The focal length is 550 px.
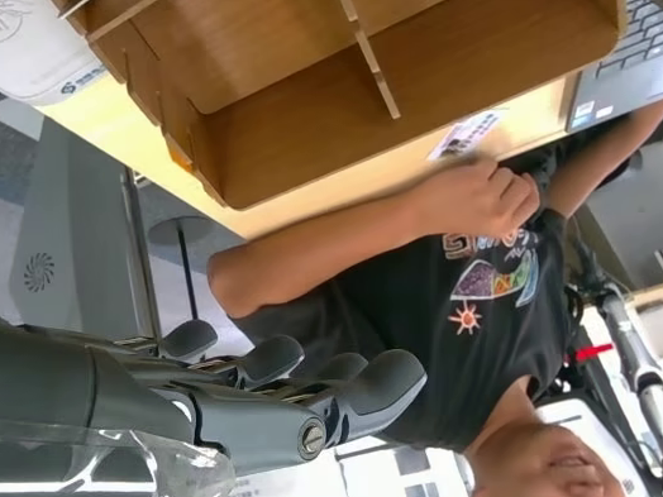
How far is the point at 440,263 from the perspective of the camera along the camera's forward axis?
68.9 cm

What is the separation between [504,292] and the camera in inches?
28.52

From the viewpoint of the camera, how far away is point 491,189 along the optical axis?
0.538 metres

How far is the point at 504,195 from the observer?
0.541m

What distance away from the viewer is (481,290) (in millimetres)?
706

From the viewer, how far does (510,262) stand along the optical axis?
0.734 metres

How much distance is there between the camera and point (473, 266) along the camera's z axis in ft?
2.309

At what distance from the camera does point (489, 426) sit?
718 mm
